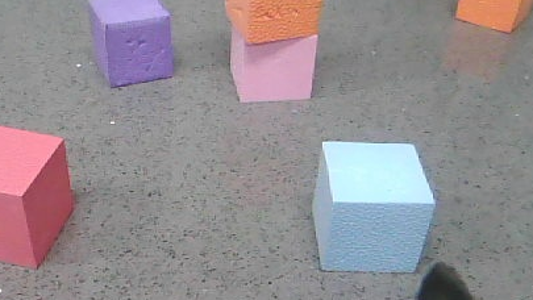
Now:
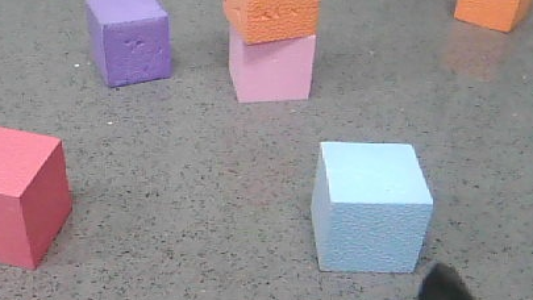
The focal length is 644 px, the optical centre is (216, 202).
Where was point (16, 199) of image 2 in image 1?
[18, 198]
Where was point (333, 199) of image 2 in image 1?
[335, 199]
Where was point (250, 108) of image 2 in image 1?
[252, 108]
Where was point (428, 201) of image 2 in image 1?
[430, 201]
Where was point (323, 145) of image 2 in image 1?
[324, 145]
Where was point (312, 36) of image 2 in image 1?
[314, 36]
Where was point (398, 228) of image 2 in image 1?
[399, 228]
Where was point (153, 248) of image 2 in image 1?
[155, 247]
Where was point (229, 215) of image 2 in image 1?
[231, 214]
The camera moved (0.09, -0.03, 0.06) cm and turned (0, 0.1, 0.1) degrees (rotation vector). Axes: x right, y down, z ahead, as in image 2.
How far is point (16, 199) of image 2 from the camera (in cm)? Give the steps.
Match in image 1: (18, 198)
Lens distortion: small
Without the rotation = (18, 198) rotated by (0, -0.1, -0.1) degrees = (17, 198)
Disparity in x = 17 - 16 = 1 px, too small to triangulate
Estimated depth: about 36.7 cm
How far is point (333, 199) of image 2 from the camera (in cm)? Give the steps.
Match in image 1: (335, 199)
Lens distortion: small
Without the rotation = (335, 199) rotated by (0, -0.1, -0.1) degrees = (334, 199)
Disparity in x = 334 - 333 = 1 px, too small to triangulate
Estimated depth: about 37.4 cm
